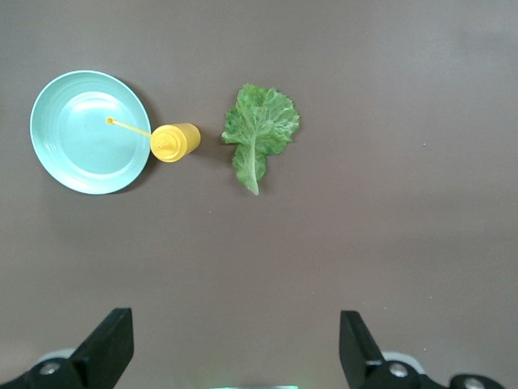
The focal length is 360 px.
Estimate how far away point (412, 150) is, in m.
0.594
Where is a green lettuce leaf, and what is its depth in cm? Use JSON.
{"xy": [262, 133], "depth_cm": 57.0}
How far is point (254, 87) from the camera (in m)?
0.571
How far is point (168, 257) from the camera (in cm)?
64.0
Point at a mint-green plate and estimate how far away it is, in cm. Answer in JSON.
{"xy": [83, 142], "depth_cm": 59.4}
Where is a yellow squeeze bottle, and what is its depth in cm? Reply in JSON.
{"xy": [175, 142], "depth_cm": 44.8}
